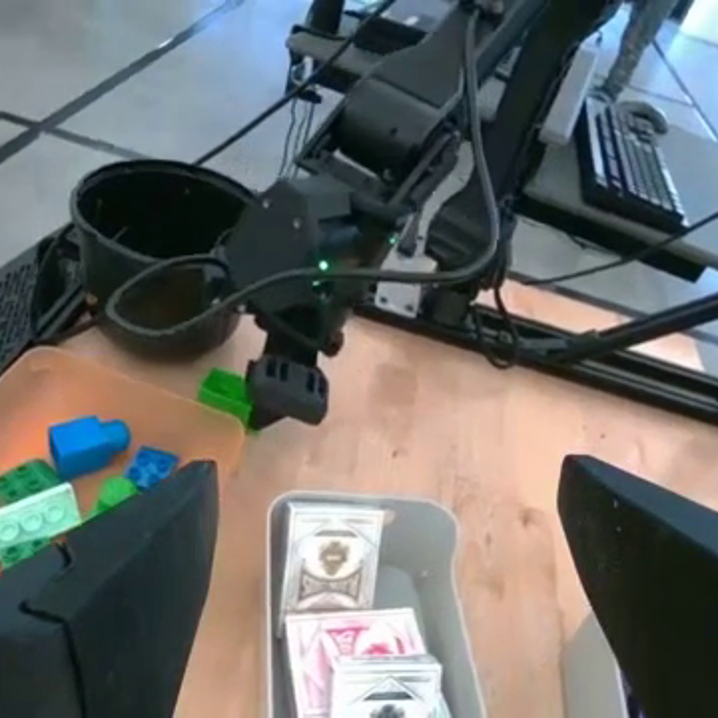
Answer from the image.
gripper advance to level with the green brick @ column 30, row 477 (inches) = 12.6
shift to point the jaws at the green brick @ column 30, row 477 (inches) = left 9.0; down 7.2
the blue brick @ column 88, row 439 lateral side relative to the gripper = left
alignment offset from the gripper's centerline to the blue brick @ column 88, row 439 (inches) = left 7.6; down 6.6
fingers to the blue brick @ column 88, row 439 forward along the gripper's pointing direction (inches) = 13.8
